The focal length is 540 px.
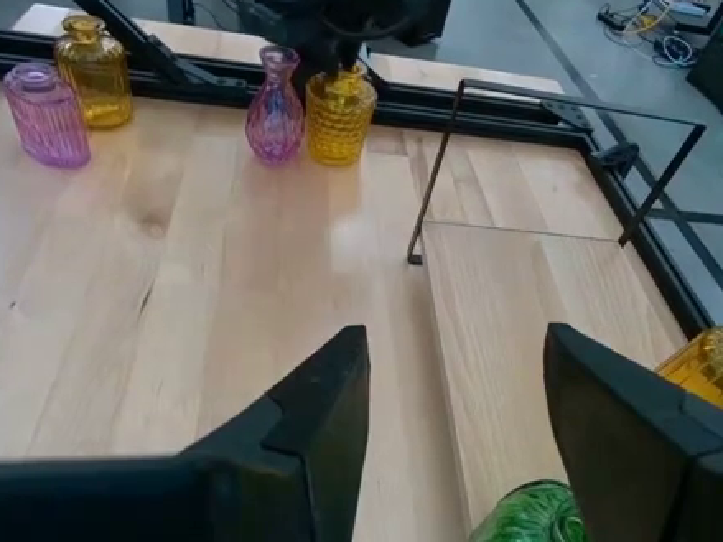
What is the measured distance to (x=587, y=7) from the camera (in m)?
3.953

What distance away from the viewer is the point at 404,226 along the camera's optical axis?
0.532 metres

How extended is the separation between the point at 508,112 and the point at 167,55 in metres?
0.422

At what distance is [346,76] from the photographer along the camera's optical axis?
0.535 metres

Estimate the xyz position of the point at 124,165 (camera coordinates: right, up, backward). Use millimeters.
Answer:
(-227, 102, -530)

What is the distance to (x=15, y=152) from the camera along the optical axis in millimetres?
521

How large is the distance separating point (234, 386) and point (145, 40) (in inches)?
15.87

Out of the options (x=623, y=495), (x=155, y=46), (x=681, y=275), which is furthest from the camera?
(x=155, y=46)

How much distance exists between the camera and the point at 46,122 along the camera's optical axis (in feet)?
1.585

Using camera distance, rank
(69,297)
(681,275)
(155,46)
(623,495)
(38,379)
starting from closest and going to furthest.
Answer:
(623,495) → (38,379) → (69,297) → (681,275) → (155,46)

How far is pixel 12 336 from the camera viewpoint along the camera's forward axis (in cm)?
38.7

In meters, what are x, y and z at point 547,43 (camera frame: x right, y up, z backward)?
(1.185, 1.445, -3.280)

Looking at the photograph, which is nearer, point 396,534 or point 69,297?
point 396,534

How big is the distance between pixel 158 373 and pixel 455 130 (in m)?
0.459

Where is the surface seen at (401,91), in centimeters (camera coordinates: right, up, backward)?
(5.2, 23.2, -68.4)

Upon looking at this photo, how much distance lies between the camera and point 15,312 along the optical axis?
1.316 feet

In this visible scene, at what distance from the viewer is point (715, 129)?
288.7 cm

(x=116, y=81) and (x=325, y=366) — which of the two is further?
(x=116, y=81)

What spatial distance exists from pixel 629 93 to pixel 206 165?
311.5 centimetres

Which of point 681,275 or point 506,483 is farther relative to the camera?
point 681,275

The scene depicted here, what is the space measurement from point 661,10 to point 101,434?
4.606 meters

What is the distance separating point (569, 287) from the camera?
1.446 feet

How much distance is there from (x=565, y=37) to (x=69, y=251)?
3.696 m
